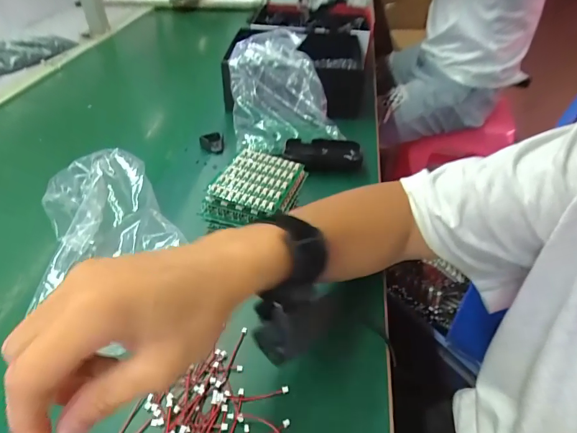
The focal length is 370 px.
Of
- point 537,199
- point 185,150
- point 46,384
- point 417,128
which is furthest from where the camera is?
point 417,128

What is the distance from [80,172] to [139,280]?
282mm

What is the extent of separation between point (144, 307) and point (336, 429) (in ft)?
0.63

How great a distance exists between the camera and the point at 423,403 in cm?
48.7

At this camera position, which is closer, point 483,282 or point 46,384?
point 46,384

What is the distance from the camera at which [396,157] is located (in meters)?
1.21

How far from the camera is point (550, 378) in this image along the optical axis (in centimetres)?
28.7

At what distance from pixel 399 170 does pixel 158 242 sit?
3.329ft

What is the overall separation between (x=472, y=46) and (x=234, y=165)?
3.280 feet

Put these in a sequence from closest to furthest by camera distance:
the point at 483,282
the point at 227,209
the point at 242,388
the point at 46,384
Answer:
the point at 46,384 → the point at 242,388 → the point at 483,282 → the point at 227,209

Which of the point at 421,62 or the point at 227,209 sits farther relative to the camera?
the point at 421,62

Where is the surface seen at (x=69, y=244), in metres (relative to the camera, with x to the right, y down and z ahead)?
(-0.217, 0.028, 0.362)

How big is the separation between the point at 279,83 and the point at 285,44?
0.07 meters

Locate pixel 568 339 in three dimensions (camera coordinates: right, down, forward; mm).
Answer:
(202, 89, 273)

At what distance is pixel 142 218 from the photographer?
0.45 m

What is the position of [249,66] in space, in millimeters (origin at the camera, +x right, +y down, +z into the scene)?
(-65, -243, 601)

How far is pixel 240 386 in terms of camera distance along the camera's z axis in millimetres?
305

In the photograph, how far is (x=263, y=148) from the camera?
0.57 m

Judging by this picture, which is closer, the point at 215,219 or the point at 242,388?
the point at 242,388

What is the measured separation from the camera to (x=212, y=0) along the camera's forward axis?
4.780ft

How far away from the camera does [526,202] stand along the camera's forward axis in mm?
267

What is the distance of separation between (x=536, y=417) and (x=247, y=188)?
32.4 centimetres

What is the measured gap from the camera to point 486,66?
1.07m
